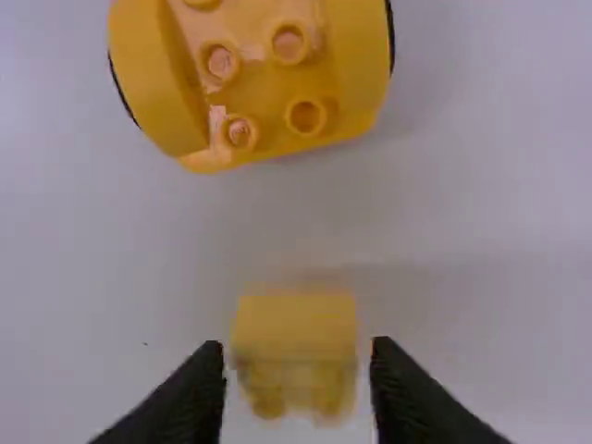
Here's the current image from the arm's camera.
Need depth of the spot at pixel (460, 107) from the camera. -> 10.5 cm
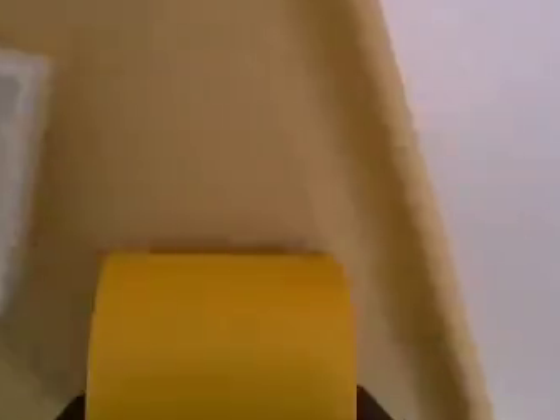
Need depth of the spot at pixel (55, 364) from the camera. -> 9.9 cm
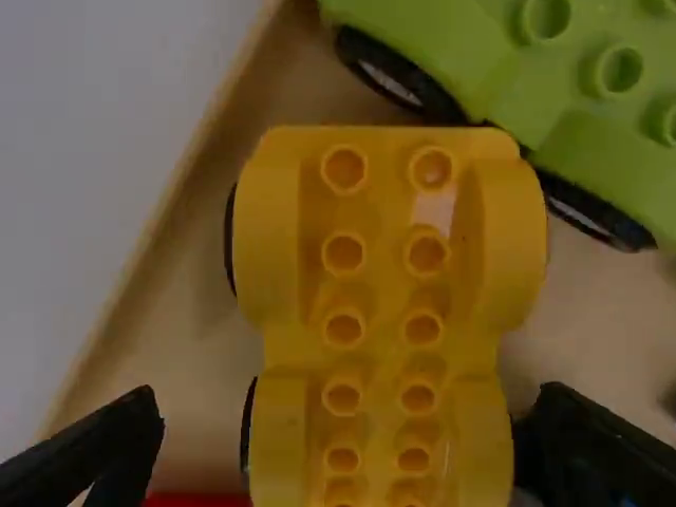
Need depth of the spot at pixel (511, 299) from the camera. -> 7.7 cm
